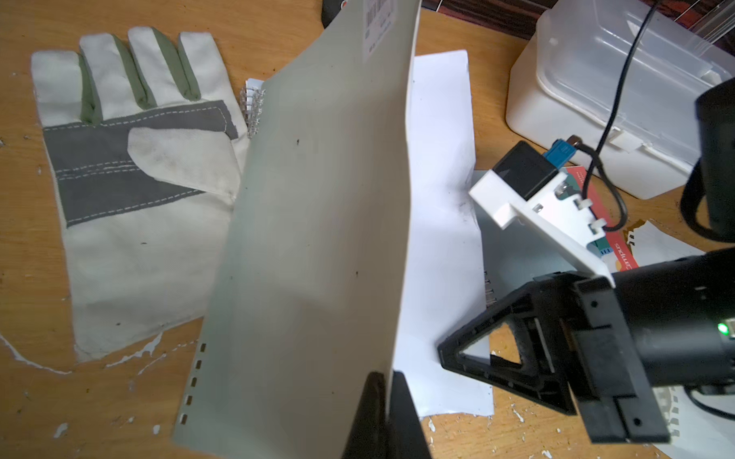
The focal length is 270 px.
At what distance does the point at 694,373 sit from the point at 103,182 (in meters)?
0.357

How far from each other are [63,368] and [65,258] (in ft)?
0.208

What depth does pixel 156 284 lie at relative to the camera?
7.50 inches

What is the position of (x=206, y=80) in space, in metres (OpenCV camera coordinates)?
(-0.149, -0.129, 0.257)

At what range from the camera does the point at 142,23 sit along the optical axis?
265 mm

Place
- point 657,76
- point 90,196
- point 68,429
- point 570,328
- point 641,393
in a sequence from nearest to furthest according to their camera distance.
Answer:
point 641,393
point 570,328
point 68,429
point 90,196
point 657,76

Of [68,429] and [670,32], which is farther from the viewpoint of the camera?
[670,32]

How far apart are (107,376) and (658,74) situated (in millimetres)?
514

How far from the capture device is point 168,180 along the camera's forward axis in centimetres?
21.7

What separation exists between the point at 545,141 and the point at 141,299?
444 millimetres

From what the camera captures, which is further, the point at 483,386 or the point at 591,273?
the point at 483,386

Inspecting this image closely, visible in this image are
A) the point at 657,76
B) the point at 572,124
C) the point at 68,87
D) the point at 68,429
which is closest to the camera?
the point at 68,429

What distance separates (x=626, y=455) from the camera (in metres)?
0.234

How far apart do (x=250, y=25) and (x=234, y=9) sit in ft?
0.086

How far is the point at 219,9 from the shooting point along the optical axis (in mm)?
297

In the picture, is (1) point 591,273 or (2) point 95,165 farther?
(2) point 95,165

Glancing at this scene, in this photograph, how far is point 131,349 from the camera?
0.175 m

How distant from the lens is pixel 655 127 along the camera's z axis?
0.961ft

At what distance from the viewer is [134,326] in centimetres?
17.9

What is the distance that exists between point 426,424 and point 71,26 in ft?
1.404

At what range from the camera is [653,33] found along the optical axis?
0.277 m

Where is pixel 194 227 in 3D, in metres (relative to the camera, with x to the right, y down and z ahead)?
(-0.130, -0.001, 0.209)

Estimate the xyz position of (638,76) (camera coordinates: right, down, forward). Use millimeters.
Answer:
(279, -148, 266)
